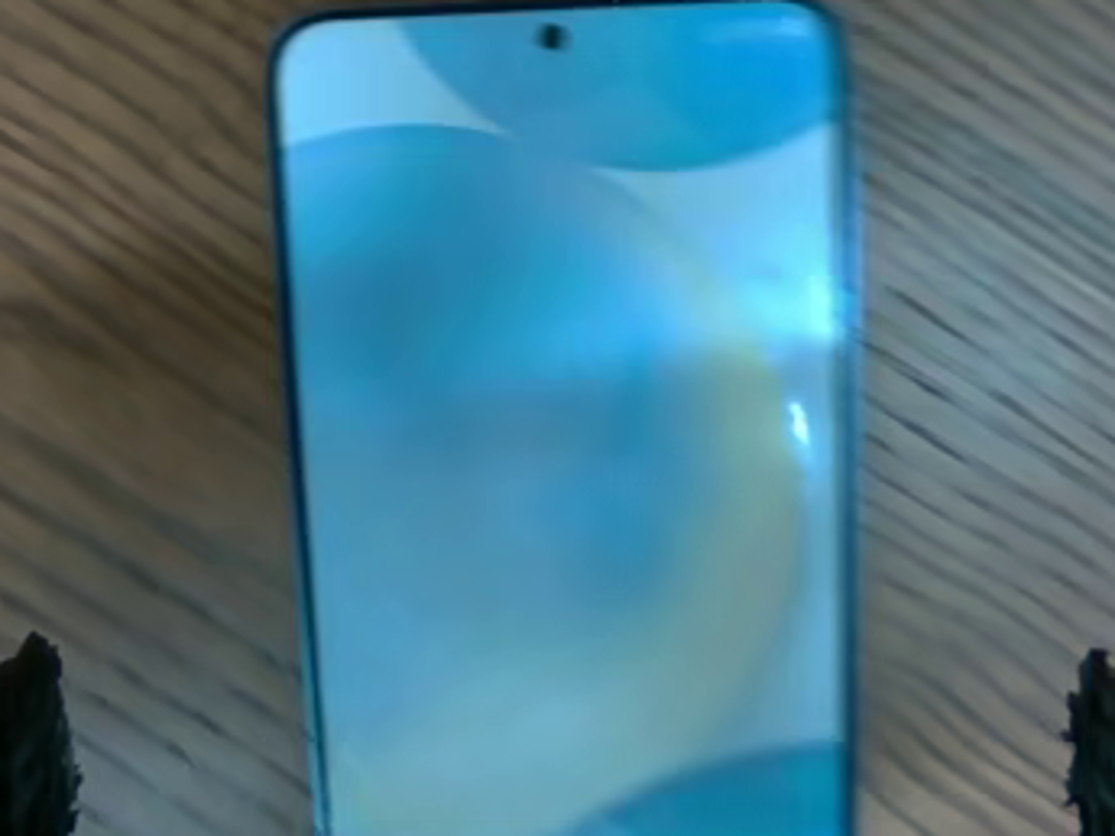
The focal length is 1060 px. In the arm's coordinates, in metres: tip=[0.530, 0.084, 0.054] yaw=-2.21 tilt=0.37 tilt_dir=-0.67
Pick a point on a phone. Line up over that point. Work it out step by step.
Phone: pixel (568, 312)
Going straight down, the gripper lands at: (565, 569)
Gap right in the picture ≈ 0.001 m
Gap up in the picture ≈ 0.034 m
Picture right, in the arm's axes = (cos(yaw), sin(yaw)) = (cos(-2.21), sin(-2.21)) = (-0.597, -0.803)
Picture up, in the arm's axes = (-sin(yaw), cos(yaw)) = (0.803, -0.597)
Move = gap right × picture right + gap up × picture up = 0.001 × (-0.597, -0.803) + 0.034 × (0.803, -0.597) = (0.027, -0.021) m
Target = tip + move = (0.530, 0.084) + (0.027, -0.021) = (0.557, 0.063) m
Distance to move = √(0.027² + (-0.021)²) = 0.034 m
Lined up already (within 0.02 m)? 0.034 ≥ 0.02, so no
